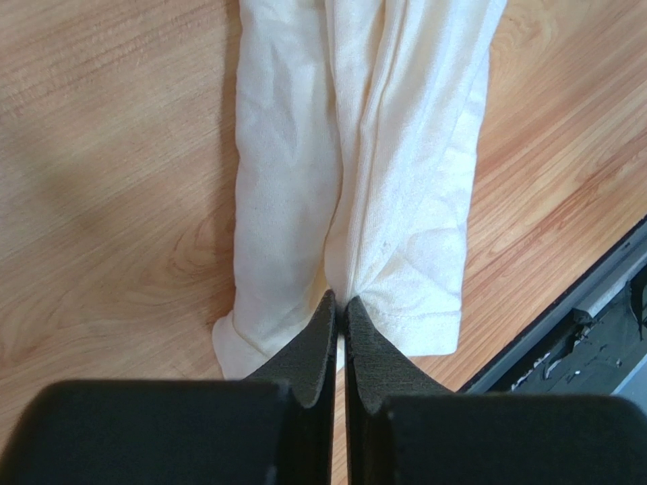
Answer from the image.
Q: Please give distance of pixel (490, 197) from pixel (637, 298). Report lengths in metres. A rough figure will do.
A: 0.21 m
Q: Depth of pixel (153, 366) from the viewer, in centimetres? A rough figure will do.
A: 16 cm
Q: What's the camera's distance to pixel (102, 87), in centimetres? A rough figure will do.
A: 13 cm
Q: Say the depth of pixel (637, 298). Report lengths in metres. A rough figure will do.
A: 0.33 m
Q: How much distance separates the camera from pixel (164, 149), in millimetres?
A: 139 mm
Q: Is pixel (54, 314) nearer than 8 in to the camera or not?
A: Yes
